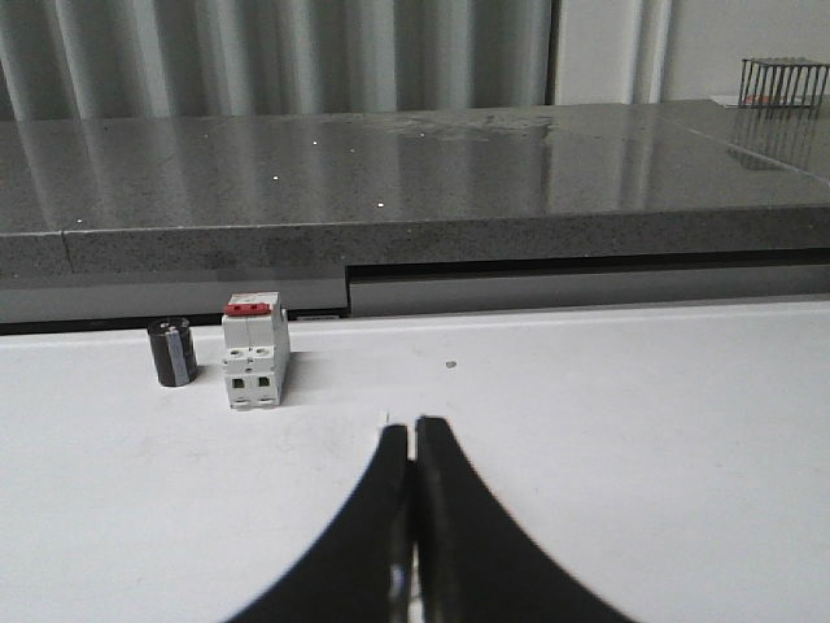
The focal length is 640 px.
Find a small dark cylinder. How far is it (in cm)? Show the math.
Position in the image: (171, 343)
Edges: (166, 319), (180, 386)
Size in the image = sqrt((180 - 166)^2 + (386 - 319)^2) = 68 px
Real size: about 5.2 cm
Distance = focal length * real size / size in the image = 640 * 5.2 / 68 = 48.9 cm
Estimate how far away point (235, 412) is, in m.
0.459
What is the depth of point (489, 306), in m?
0.599
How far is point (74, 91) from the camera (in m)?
1.087
